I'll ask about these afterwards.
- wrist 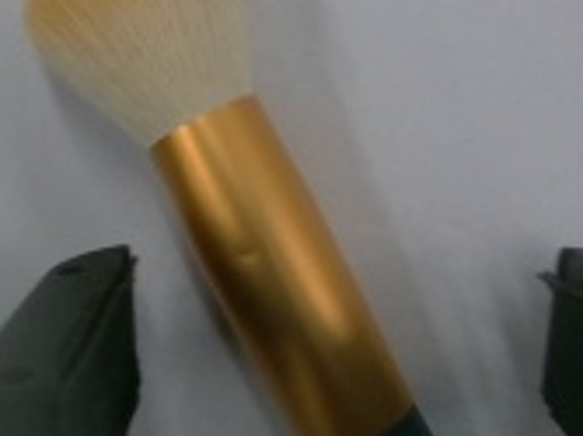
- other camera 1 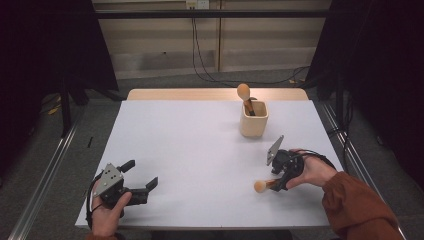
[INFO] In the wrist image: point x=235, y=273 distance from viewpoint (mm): 98
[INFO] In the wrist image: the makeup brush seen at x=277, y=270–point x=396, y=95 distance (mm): 34
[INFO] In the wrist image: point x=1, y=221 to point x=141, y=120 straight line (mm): 36
